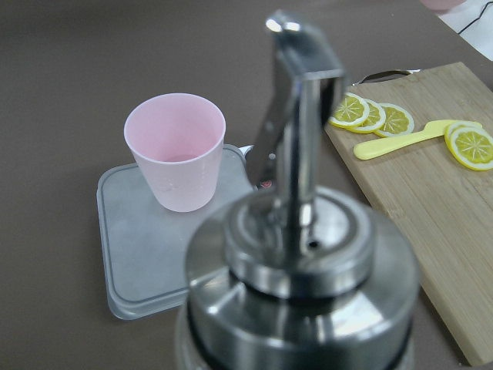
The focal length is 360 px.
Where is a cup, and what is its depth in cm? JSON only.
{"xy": [173, 132], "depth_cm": 31.6}
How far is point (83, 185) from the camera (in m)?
0.38
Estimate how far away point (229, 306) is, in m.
0.11
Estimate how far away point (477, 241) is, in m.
0.34
